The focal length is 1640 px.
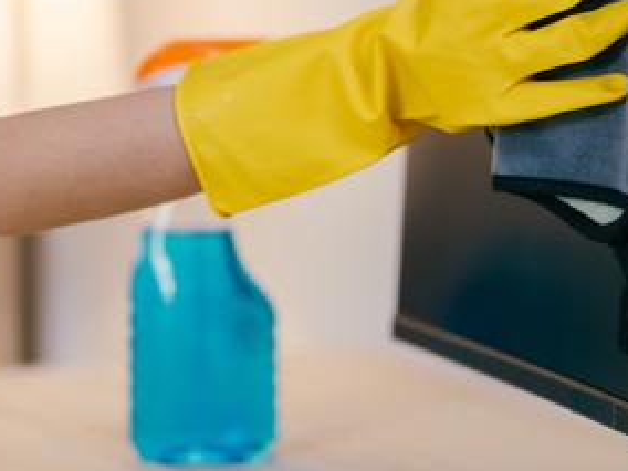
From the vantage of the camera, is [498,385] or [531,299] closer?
[531,299]

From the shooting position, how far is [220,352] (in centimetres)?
136

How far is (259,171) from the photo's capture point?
1018 mm

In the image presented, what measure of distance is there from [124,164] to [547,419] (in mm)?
578

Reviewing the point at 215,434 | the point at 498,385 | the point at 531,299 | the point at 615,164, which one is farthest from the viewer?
the point at 498,385

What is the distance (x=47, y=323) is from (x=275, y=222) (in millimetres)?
698

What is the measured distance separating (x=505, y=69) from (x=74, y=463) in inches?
22.4

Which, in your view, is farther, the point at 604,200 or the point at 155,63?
the point at 155,63

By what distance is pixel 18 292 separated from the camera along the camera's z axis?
262 centimetres

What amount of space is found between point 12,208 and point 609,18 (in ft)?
1.34

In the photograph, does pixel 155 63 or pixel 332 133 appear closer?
pixel 332 133

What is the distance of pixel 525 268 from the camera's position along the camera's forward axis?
1140 mm

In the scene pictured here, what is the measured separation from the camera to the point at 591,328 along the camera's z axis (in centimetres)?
106

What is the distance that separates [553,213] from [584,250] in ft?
0.20

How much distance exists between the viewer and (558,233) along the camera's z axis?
3.58 ft

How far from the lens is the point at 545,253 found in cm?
111

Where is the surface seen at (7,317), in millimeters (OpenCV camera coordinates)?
(-471, 126, 2624)

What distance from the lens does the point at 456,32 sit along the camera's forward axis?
0.96 metres

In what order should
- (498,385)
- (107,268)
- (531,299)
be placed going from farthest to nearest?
(107,268)
(498,385)
(531,299)

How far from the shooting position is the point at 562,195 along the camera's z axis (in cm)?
98

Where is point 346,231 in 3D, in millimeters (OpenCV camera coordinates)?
(38, -5, 1928)

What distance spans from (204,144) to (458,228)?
28cm

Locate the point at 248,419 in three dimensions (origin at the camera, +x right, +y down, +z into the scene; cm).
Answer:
(-5, 15, 136)
